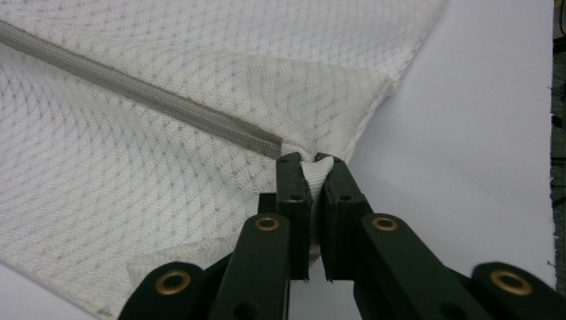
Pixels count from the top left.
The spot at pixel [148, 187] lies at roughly 120 millimetres from the camera.
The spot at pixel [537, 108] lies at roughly 179 millimetres from the camera.
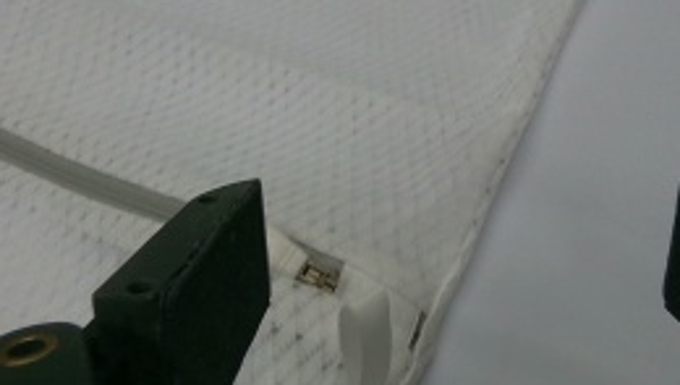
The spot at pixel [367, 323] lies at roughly 162 millimetres from the camera.
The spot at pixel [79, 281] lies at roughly 180 millimetres from the camera.
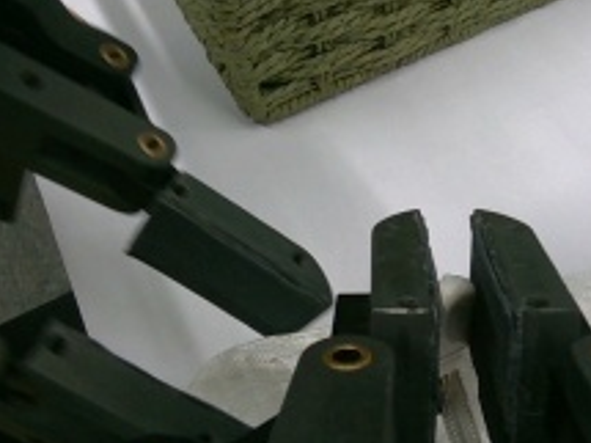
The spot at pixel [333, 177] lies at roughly 216 millimetres from the camera.
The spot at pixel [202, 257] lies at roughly 139 millimetres from the camera.
